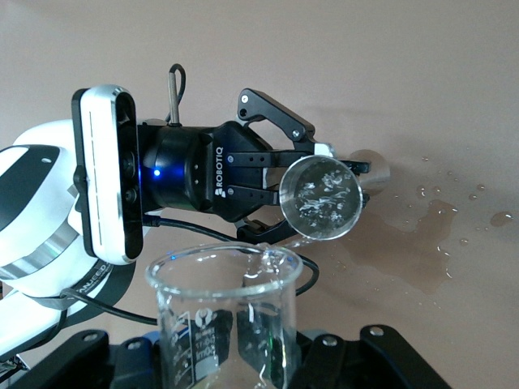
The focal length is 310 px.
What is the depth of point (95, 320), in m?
0.78
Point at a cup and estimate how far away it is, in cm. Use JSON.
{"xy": [225, 295], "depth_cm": 10.6}
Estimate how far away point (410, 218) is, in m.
0.37
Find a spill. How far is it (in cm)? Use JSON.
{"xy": [499, 219], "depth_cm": 32.8}
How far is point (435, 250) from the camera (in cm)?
36.3
